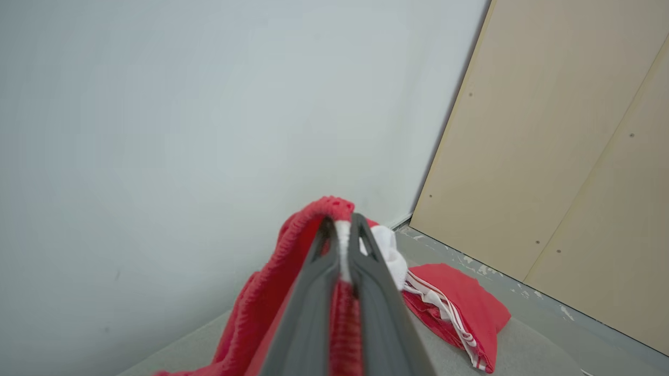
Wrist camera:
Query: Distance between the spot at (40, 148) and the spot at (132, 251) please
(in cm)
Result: It's about 17.4 cm.
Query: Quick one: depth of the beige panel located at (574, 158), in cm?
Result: Depth: 76.2 cm.
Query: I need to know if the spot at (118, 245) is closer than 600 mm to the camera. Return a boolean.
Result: True
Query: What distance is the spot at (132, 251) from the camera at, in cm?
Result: Around 37.6 cm.
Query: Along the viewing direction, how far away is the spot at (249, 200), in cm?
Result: Estimated at 49.3 cm.
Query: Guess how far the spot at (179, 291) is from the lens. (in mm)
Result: Looks like 458 mm.
